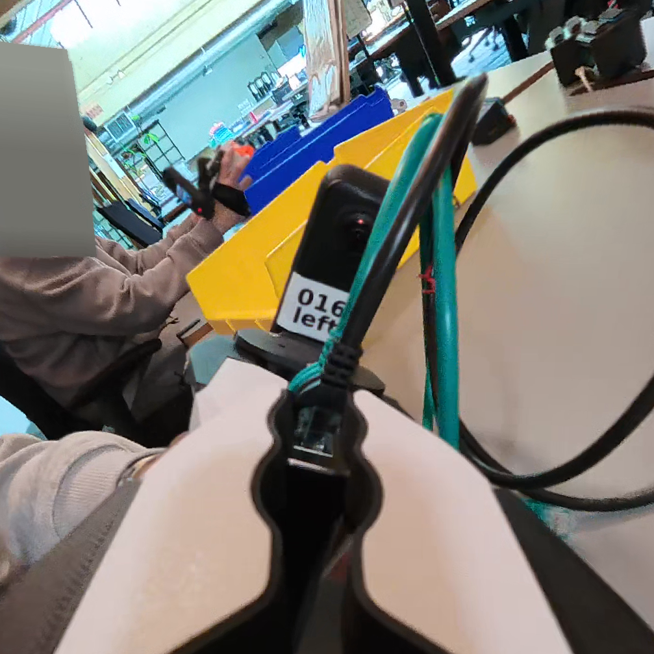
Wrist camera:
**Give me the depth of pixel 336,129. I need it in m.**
0.916

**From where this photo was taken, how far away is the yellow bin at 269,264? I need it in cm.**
46.9

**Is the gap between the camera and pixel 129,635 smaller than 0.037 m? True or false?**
False.

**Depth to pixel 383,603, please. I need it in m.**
0.067

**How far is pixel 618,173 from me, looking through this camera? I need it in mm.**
462

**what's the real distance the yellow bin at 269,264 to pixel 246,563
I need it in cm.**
40.6

